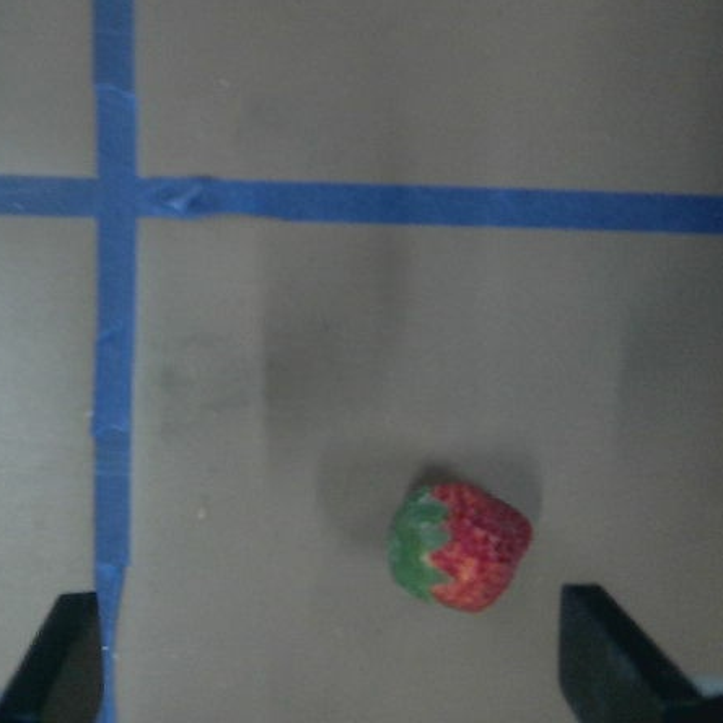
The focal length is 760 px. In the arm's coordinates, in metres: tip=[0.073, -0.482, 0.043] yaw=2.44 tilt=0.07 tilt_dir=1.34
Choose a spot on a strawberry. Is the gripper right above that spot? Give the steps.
Strawberry: at (458, 543)
Going straight down, the gripper lands at: (308, 516)
Offset right in the picture ≈ 0.035 m
Offset up in the picture ≈ 0.002 m
Picture right, in the arm's axes = (cos(yaw), sin(yaw)) = (cos(2.44), sin(2.44)) = (-0.764, 0.645)
Picture up, in the arm's axes = (-sin(yaw), cos(yaw)) = (-0.645, -0.764)
Move = offset right * picture right + offset up * picture up = 0.035 * (-0.764, 0.645) + 0.002 * (-0.645, -0.764) = (-0.028, 0.021) m
Goal = tip + move = (0.073, -0.482) + (-0.028, 0.021) = (0.045, -0.461) m
Distance to move = sqrt((-0.028)^2 + 0.021^2) = 0.035 m
Lined up (within 0.02 m)? 0.035 >= 0.02, so no
